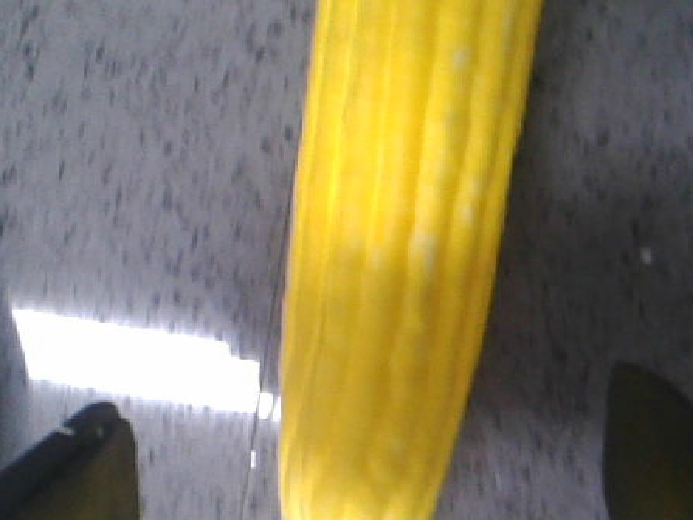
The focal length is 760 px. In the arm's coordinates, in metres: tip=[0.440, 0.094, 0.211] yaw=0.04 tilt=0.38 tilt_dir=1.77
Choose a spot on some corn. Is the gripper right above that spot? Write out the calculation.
Corn: pixel (413, 246)
Where the gripper would land: (392, 396)
Offset right in the picture ~ 0.005 m
Offset up in the picture ~ 0.032 m
Picture right, in the arm's axes = (cos(yaw), sin(yaw)) = (cos(0.04), sin(0.04)) = (0.999, 0.040)
Picture up, in the arm's axes = (-sin(yaw), cos(yaw)) = (-0.040, 0.999)
Move = offset right * picture right + offset up * picture up = 0.005 * (0.999, 0.040) + 0.032 * (-0.040, 0.999) = (0.004, 0.032) m
Target = tip + move = (0.440, 0.094) + (0.004, 0.032) = (0.444, 0.126) m
Length of the move = sqrt(0.004**2 + 0.032**2) = 0.032 m
Lined up (within 0.02 m)? 0.032 >= 0.02, so no
